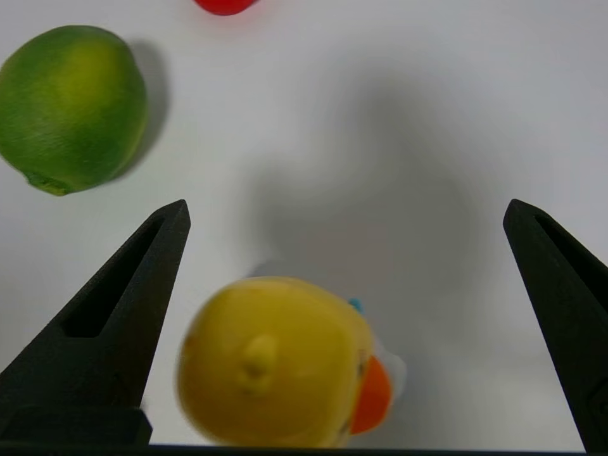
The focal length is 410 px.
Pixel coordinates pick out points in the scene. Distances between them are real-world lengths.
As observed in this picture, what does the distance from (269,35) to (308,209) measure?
11.8cm

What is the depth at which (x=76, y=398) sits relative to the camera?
0.062 meters

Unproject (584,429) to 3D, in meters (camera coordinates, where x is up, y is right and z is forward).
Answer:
(-0.039, 0.055, 0.079)

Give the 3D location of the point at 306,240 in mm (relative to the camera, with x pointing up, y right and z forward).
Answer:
(-7, 1, 224)

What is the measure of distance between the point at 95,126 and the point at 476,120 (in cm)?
20.4

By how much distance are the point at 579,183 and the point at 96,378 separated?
0.250m

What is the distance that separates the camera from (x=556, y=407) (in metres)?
0.198

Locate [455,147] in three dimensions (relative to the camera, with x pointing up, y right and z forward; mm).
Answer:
(46, 87, 234)

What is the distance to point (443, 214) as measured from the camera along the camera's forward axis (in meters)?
0.224

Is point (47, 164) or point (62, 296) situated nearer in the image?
point (47, 164)

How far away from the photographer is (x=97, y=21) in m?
0.266

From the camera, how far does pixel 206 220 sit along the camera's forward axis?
0.229 metres

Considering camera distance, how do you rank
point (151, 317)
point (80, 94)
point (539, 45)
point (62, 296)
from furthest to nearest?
1. point (539, 45)
2. point (62, 296)
3. point (80, 94)
4. point (151, 317)

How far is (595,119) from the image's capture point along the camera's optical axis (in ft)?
0.770

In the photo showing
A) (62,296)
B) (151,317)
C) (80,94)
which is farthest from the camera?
(62,296)

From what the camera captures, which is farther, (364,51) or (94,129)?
(364,51)

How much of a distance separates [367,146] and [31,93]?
0.169 metres

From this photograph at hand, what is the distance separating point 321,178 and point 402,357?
105 millimetres

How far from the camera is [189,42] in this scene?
25.9cm

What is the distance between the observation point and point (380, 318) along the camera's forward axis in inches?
8.34

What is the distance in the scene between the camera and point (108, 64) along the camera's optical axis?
197mm

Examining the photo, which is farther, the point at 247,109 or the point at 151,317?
the point at 247,109

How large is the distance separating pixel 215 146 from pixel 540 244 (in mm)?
188
